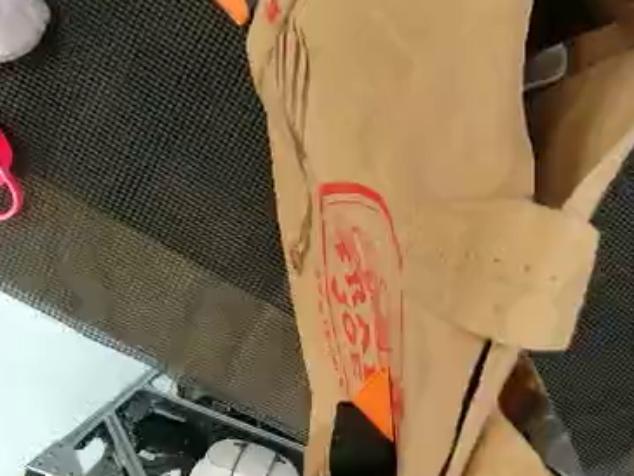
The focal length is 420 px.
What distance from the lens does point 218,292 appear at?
0.409 meters

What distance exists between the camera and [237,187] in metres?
0.396

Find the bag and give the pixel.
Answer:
(425, 112)

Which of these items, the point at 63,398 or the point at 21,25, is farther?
the point at 63,398

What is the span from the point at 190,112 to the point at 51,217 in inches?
6.22

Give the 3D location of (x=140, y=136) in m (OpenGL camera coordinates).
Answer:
(-0.143, 0.079, -0.401)

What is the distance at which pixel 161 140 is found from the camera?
0.400 metres

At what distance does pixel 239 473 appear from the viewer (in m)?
0.632

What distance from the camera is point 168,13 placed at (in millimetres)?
388

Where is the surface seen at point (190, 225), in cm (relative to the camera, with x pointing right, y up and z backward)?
(-10.9, 0.7, -40.6)

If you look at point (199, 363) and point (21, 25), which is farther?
point (199, 363)

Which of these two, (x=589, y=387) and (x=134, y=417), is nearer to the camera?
(x=589, y=387)

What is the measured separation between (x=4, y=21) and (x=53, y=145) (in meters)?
0.090

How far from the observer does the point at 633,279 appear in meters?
0.354

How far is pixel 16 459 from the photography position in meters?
1.218

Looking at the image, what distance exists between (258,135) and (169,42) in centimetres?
9.3

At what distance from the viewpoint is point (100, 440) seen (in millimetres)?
656

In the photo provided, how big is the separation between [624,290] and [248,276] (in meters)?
0.364
